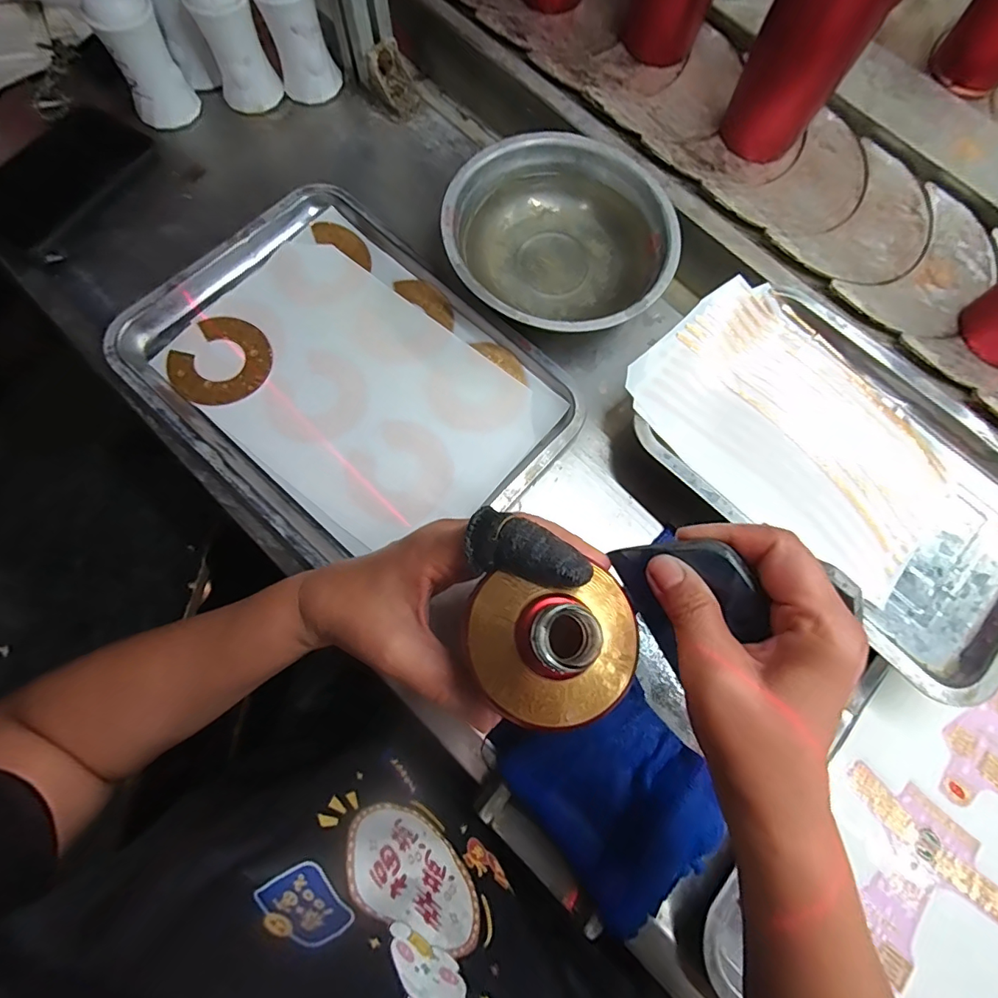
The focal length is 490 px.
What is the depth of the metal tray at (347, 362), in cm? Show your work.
Opposite edges: (246, 225), (511, 508)
Real size: about 32.6 cm
Apparent size = sqrt((511 - 246)^2 + (508 - 225)^2) = 388 px
Depth = focal length * real size / apparent size = 490 * 32.6 / 388 = 41.2 cm
